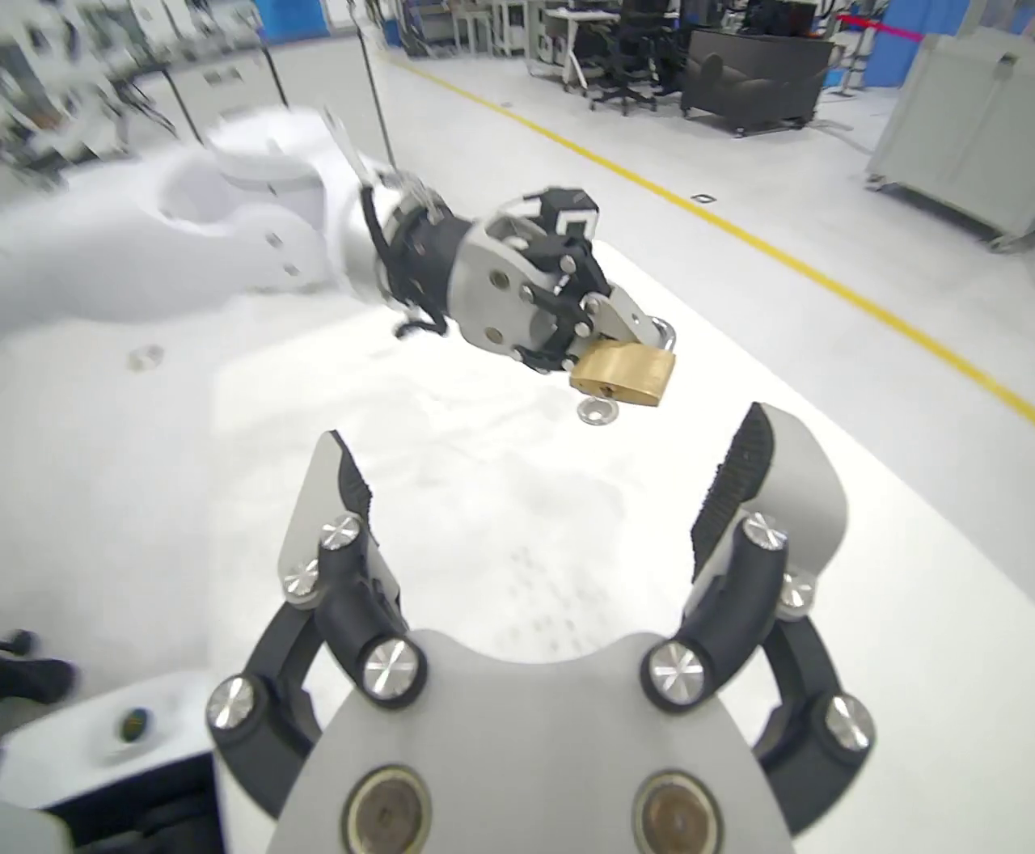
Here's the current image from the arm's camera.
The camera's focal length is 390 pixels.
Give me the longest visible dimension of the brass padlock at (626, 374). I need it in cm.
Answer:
4.6 cm
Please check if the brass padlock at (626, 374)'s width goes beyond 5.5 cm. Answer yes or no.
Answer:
No
